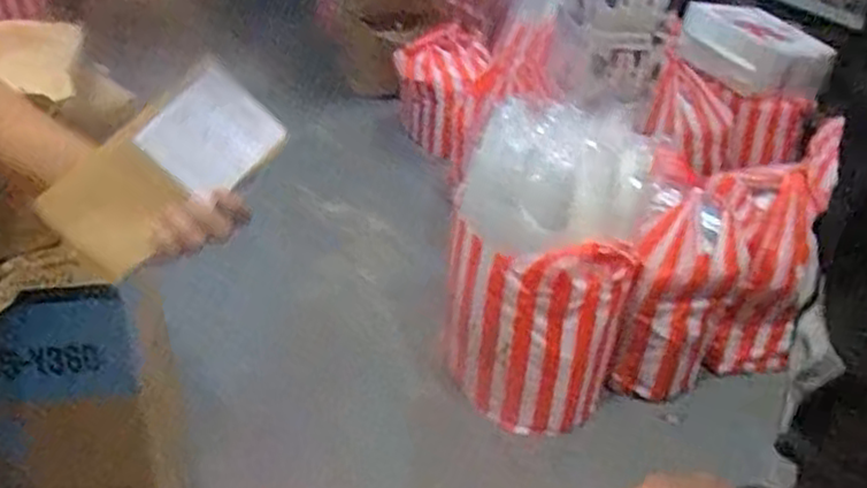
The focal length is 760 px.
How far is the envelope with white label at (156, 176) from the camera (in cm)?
63.2
